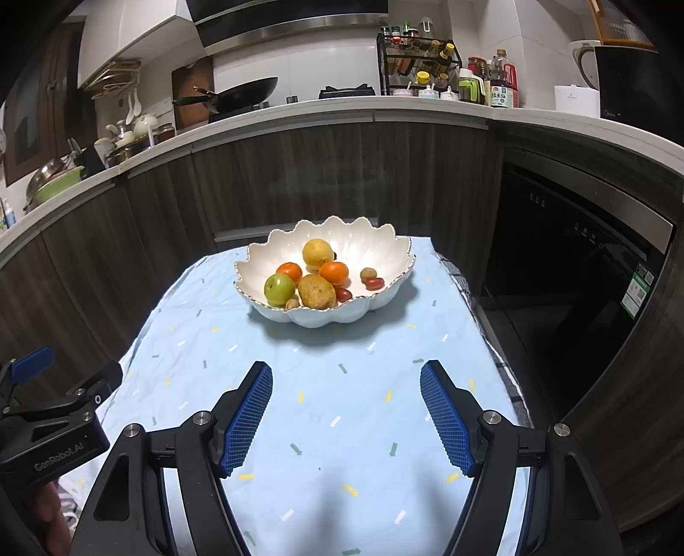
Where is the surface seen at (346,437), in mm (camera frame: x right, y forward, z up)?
(1, 233, -141)

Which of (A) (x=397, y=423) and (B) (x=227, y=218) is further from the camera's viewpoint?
(B) (x=227, y=218)

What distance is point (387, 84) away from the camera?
0.796 meters

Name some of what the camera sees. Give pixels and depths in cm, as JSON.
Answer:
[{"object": "fruit bowl", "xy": [384, 299], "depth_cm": 33.8}]

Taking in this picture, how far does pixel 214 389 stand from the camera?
0.285 metres

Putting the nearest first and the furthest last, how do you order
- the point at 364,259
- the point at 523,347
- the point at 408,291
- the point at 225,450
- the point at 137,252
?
the point at 225,450 → the point at 408,291 → the point at 364,259 → the point at 523,347 → the point at 137,252

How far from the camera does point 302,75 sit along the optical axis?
3.043 feet

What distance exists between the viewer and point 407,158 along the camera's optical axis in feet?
2.268

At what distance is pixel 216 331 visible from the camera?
1.220 ft

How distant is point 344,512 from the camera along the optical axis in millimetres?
168

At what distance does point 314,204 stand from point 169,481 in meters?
0.785

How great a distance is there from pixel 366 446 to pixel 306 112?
2.499 feet

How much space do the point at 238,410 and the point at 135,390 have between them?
0.343 m

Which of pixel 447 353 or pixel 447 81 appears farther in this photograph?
pixel 447 81

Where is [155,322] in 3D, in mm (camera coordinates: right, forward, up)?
(-345, 386, -50)

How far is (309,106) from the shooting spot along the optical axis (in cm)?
58.6

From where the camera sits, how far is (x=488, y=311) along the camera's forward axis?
2.887 ft

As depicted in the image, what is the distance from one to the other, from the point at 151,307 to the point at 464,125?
1.379 m
